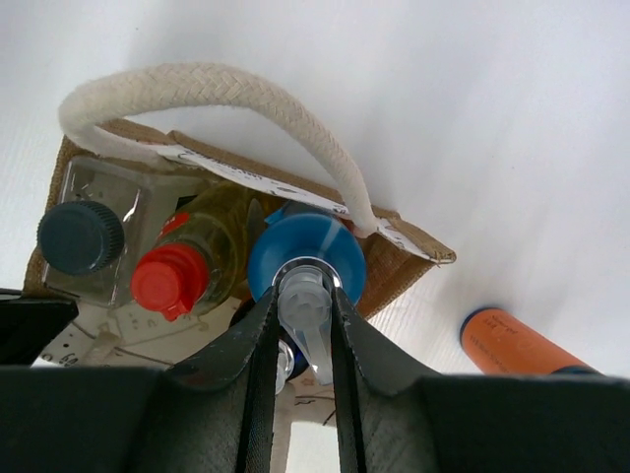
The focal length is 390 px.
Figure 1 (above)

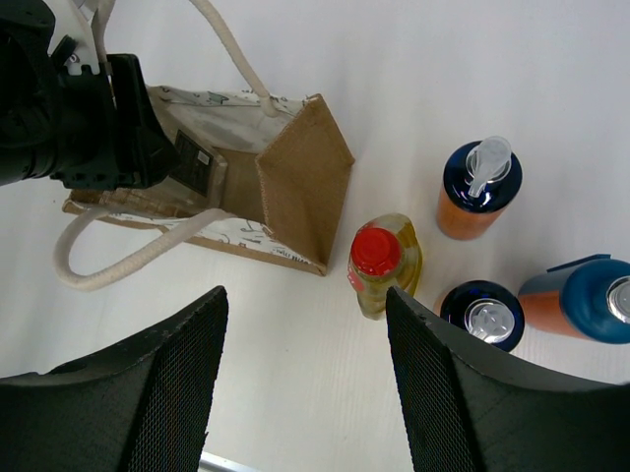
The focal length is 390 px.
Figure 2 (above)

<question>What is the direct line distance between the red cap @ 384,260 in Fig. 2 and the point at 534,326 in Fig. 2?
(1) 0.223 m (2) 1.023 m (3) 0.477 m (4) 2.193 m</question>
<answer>1</answer>
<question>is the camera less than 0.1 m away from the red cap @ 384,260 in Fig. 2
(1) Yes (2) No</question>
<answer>2</answer>
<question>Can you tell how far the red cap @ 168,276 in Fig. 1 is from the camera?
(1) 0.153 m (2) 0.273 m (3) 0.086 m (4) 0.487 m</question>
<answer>1</answer>
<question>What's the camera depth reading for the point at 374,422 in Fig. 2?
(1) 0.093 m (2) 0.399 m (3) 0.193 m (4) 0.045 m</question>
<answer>2</answer>
